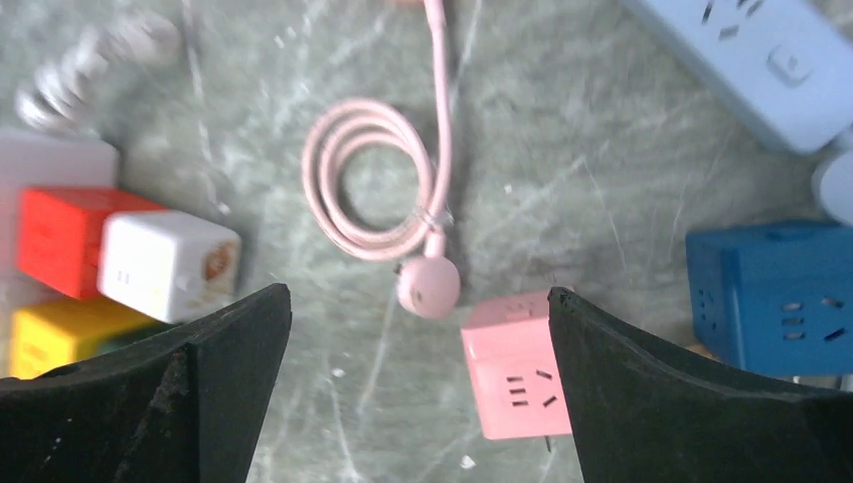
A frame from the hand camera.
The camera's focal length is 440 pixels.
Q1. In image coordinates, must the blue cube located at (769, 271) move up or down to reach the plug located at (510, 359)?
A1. down

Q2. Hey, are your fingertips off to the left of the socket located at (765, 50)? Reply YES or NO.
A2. YES

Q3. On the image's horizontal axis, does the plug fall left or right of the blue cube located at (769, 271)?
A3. left

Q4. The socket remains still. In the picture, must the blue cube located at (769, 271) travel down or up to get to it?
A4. up

